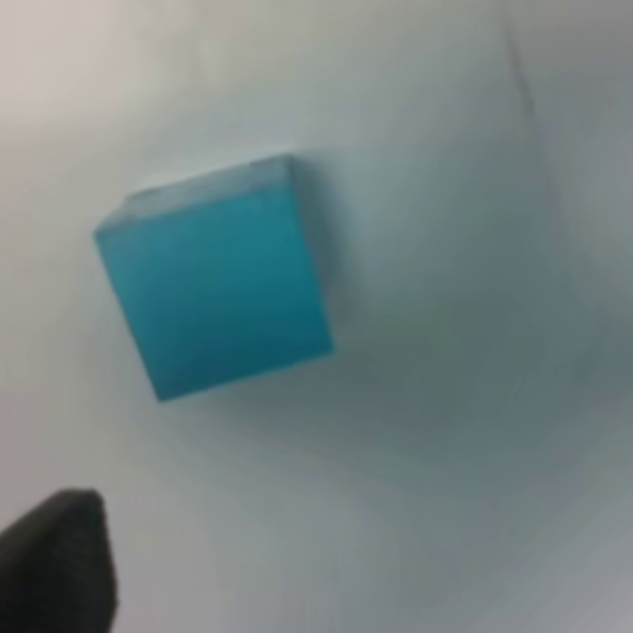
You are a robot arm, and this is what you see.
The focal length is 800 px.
Needed: the hand-frame displacement taking the fingertips to the small matte sky-blue cube seen at (208, 261). Write numbers in words.
One inch left; one inch up; two inches forward

